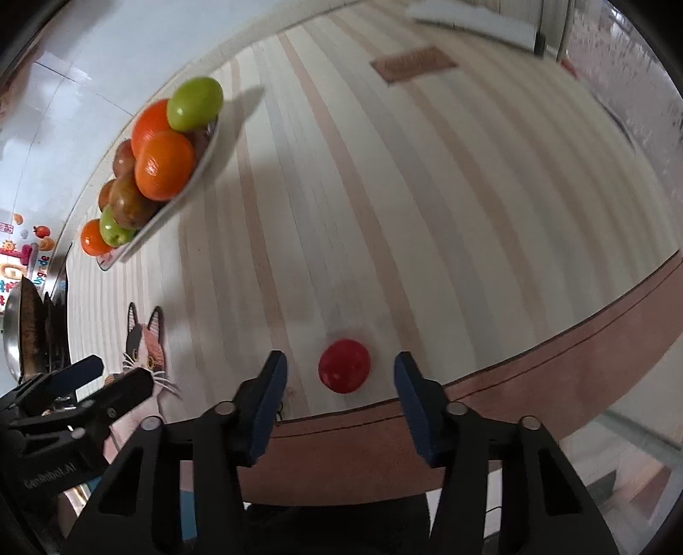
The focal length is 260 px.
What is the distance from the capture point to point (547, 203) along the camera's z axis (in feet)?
0.42

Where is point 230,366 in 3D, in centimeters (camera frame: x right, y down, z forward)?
(-8.5, 5.9, 18.8)

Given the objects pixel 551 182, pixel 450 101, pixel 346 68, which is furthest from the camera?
pixel 346 68

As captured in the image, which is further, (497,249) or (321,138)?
(321,138)

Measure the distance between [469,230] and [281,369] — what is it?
5.18 inches

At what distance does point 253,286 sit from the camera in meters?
0.19

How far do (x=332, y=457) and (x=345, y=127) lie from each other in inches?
9.63

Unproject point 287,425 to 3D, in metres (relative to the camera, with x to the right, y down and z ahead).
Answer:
(-0.037, 0.095, 0.166)

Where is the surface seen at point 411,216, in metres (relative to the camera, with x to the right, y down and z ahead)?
(0.046, -0.047, 0.158)

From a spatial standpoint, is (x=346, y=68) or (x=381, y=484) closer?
(x=381, y=484)

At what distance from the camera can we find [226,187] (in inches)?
8.46

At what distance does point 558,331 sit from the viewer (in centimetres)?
11.9

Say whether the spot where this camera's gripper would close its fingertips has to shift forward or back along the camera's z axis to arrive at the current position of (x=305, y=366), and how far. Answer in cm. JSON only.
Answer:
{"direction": "forward", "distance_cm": 3.9}

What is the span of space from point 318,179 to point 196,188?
142 millimetres

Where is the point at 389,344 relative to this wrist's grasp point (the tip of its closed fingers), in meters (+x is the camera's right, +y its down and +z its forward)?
(0.029, -0.004, 0.024)

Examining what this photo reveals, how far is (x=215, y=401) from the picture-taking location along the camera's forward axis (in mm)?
190

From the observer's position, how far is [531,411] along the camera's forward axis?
118 millimetres

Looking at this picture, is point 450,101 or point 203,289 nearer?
point 450,101

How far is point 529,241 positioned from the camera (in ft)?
0.43

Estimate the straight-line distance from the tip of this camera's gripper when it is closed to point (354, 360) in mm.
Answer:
14

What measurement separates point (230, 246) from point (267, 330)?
78 mm

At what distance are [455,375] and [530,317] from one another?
58 millimetres

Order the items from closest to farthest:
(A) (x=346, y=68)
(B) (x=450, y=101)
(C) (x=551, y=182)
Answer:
(C) (x=551, y=182), (B) (x=450, y=101), (A) (x=346, y=68)

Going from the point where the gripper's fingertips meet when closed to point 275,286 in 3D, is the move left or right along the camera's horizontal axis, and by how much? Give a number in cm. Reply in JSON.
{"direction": "left", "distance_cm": 4.6}

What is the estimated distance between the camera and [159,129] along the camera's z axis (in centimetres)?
18.0

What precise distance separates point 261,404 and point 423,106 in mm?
222

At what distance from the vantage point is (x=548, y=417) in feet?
0.37
